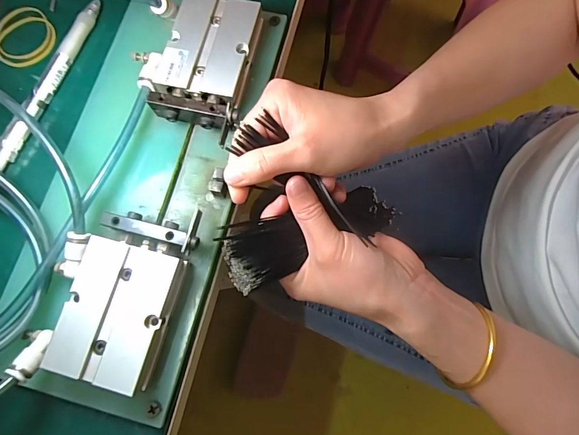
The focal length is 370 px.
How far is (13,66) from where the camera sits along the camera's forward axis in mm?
280

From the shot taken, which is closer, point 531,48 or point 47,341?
point 47,341

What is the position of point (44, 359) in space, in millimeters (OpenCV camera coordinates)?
(-131, 75, 204)

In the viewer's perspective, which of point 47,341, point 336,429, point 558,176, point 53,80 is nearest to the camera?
point 47,341

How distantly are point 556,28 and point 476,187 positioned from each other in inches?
7.65

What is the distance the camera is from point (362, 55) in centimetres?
92.0

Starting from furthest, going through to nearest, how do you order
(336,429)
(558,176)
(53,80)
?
(336,429)
(558,176)
(53,80)

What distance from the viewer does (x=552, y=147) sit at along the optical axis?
0.363 meters

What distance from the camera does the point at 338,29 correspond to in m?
1.140

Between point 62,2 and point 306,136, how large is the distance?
9.39 inches

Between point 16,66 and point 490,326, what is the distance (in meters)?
0.388

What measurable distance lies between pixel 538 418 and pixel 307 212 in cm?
18.7

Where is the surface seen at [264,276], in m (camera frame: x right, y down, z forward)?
(-0.015, 0.036, 0.230)

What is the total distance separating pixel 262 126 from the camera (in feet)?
0.741

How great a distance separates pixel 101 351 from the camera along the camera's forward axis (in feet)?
0.678

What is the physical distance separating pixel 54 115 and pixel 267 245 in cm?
18.6

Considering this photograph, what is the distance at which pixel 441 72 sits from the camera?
246 millimetres

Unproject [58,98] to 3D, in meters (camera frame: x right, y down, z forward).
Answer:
(-0.170, -0.088, 0.273)

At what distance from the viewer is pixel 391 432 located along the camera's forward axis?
1078mm

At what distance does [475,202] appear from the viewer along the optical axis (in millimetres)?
430

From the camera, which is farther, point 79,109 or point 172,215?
point 79,109

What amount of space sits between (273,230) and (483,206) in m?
0.305
